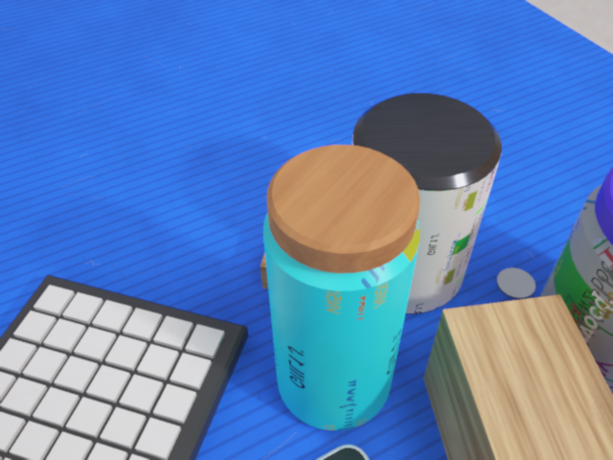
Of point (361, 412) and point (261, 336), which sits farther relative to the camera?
point (261, 336)

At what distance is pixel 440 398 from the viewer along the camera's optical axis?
29.9 cm

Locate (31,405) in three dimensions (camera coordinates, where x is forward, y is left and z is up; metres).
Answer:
(0.301, 0.139, -0.089)

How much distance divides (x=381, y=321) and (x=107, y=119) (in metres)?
0.34

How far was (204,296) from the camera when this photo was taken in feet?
1.20

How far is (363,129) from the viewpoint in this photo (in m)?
0.30

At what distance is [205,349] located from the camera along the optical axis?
12.66 inches

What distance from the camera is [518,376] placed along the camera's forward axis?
0.836 feet

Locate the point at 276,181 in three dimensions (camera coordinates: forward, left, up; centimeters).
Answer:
(22.2, 1.1, 1.8)

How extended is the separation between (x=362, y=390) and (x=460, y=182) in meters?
0.11

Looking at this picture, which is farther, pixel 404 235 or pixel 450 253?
pixel 450 253

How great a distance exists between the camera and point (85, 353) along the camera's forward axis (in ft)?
1.05

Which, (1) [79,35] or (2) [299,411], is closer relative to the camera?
(2) [299,411]

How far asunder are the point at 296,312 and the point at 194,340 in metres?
0.11

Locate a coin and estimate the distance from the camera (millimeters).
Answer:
[515,284], 367 millimeters

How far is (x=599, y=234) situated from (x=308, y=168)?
0.14m

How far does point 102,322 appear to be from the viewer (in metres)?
0.33

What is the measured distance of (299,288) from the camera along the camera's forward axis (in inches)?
8.67
